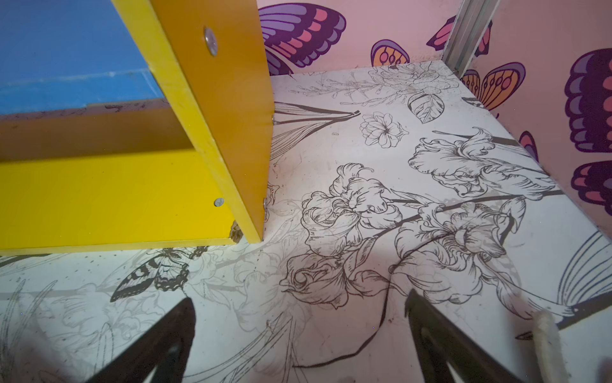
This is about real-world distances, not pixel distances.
The Euclidean distance from the point at (349,154) to the point at (331,224) measures 88mm.
The Euclidean distance from the point at (75,209) to the point at (497,53) measures 575mm.
The Euclidean distance from the point at (145,163) to the point at (375,228) measures 257mm.
In this image, the depth of the point at (331,224) is roughly 198mm.
The camera is separated from the point at (424,330) by 84mm.
From where the picture was taken, the point at (375,228) is about 192mm away.
Seen from the camera, the point at (349,154) lies at a depth of 248mm.
The photo places the point at (145,163) at a depth of 247mm.
